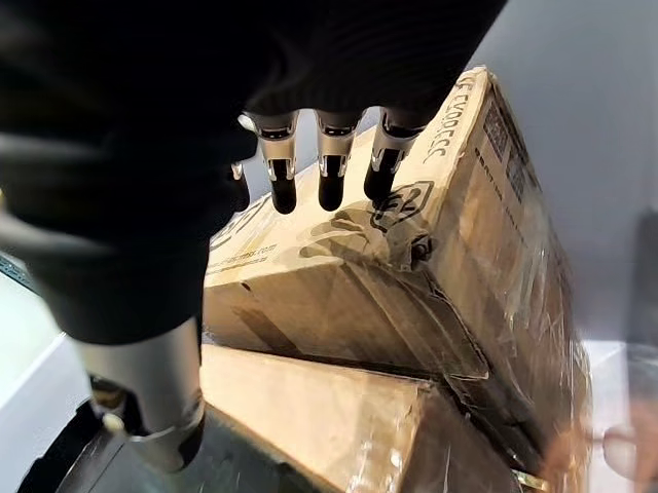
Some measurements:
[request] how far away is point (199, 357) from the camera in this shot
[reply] about 7.2 cm
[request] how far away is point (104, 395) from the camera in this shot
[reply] about 6.3 cm
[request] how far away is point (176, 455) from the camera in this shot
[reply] about 7.6 cm
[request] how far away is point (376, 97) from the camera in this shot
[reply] about 7.9 cm
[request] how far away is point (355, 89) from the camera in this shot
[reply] about 7.5 cm
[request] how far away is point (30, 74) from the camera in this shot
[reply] about 3.7 cm
